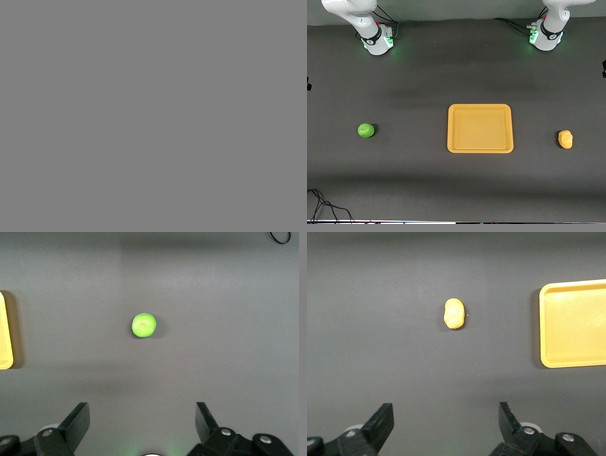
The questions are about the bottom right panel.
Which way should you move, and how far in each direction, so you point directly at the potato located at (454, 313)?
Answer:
Right 0.0 cm and up 12.6 cm
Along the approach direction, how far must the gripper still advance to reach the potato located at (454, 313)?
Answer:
40.1 cm
